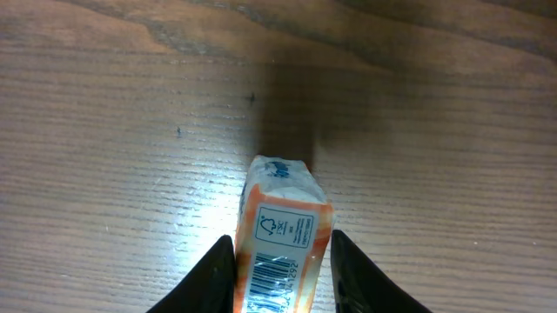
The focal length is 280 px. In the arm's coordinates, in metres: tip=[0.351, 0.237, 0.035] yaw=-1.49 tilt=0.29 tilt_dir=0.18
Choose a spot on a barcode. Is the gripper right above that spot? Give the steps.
Barcode: pixel (271, 296)
Spot straight below the gripper: (275, 258)
Gap right in the image: about -0.001 m
Gap up in the image: about -0.007 m
Image right, in the arm's axes = (cos(yaw), sin(yaw)) = (cos(-1.49), sin(-1.49)) = (0.081, -0.997)
Image up, in the arm's axes = (-sin(yaw), cos(yaw)) = (0.997, 0.081)
Move = gap right * image right + gap up * image up = -0.001 * (0.081, -0.997) + (-0.007) * (0.997, 0.081) = (-0.007, 0.000) m
Goal = tip + move = (0.351, 0.237) + (-0.007, 0.000) = (0.344, 0.237) m
Distance to move = sqrt((-0.007)^2 + 0.000^2) = 0.007 m
Lined up (within 0.02 m)? 0.007 < 0.02, so yes
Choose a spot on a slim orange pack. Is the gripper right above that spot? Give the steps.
Slim orange pack: pixel (285, 216)
Spot straight below the gripper: (275, 258)
Gap right in the image: about 0.003 m
Gap up in the image: about 0.019 m
Image right, in the arm's axes = (cos(yaw), sin(yaw)) = (cos(-1.49), sin(-1.49)) = (0.081, -0.997)
Image up, in the arm's axes = (-sin(yaw), cos(yaw)) = (0.997, 0.081)
Move = gap right * image right + gap up * image up = 0.003 * (0.081, -0.997) + 0.019 * (0.997, 0.081) = (0.019, -0.001) m
Goal = tip + move = (0.351, 0.237) + (0.019, -0.001) = (0.370, 0.236) m
Distance to move = sqrt(0.019^2 + (-0.001)^2) = 0.019 m
Lined up (within 0.02 m)? 0.019 < 0.02, so yes
